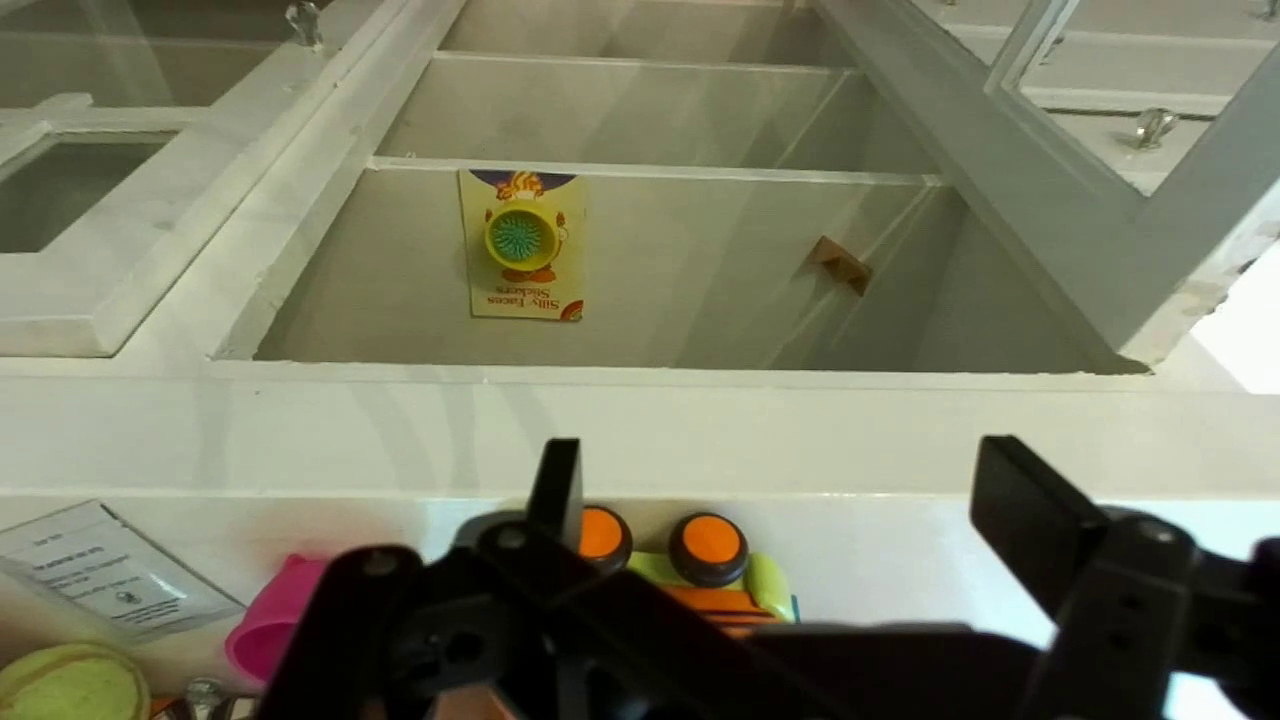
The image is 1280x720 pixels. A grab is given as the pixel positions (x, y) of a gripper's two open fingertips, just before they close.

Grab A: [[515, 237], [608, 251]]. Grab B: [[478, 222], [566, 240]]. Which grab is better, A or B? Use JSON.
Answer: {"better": "B", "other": "finger_hits_object"}

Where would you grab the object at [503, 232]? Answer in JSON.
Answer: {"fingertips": [[476, 214], [571, 234]]}

